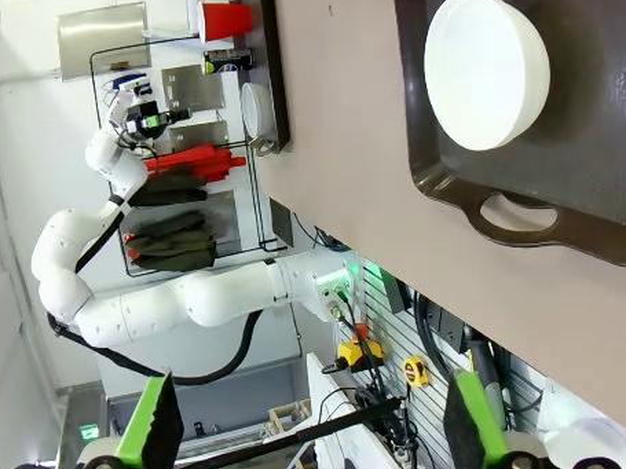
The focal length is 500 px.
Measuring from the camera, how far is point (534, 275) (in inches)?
15.13

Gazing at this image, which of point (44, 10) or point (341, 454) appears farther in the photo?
point (44, 10)

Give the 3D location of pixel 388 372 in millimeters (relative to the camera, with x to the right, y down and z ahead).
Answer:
(169, 304, 1071)

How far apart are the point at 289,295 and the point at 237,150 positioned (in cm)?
336.6

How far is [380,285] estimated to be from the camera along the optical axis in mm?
1033

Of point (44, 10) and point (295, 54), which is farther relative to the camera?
point (44, 10)

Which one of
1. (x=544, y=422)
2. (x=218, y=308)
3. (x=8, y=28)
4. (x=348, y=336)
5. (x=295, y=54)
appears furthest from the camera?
(x=8, y=28)

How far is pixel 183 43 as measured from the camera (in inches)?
153.10

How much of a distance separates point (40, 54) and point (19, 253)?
1705 mm

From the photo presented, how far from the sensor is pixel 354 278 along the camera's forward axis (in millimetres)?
1129

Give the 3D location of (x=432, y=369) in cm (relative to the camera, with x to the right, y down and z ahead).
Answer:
(22.2, 24.8, 88.3)

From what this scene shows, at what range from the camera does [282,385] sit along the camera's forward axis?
5.30 meters

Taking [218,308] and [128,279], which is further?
[128,279]

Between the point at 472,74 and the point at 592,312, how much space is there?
193 mm

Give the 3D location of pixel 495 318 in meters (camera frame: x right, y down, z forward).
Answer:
(0.173, 0.078, 0.445)

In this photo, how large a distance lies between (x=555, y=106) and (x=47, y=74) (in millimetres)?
4142

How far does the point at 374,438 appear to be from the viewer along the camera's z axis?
1081mm

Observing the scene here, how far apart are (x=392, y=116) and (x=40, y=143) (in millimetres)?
3925

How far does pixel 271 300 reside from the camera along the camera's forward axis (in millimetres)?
1133

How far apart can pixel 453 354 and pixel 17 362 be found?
152.33 inches

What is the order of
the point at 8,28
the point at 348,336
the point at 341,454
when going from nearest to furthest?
the point at 348,336 → the point at 341,454 → the point at 8,28

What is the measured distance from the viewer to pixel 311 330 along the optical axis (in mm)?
4929

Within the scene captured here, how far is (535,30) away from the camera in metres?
0.29
